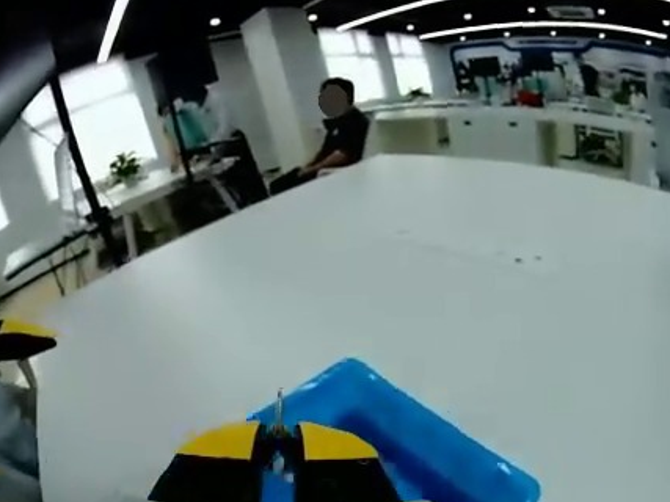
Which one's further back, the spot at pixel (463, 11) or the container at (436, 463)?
The spot at pixel (463, 11), I'd say.
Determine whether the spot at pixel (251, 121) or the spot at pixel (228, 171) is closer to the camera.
Looks like the spot at pixel (228, 171).
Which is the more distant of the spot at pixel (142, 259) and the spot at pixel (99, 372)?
That's the spot at pixel (142, 259).
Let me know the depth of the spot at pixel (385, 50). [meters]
Looks like 5.41 meters.
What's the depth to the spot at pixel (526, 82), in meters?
About 3.99 meters from the camera.
